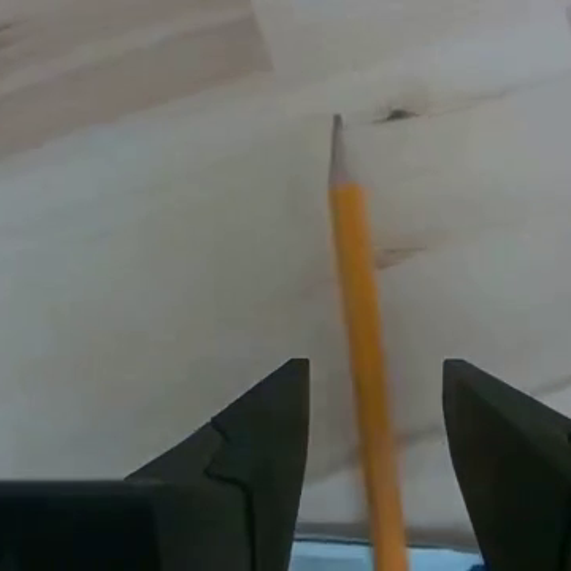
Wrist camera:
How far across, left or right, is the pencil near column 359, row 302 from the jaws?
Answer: 0.3cm left
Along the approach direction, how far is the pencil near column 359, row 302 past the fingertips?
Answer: 1.8cm
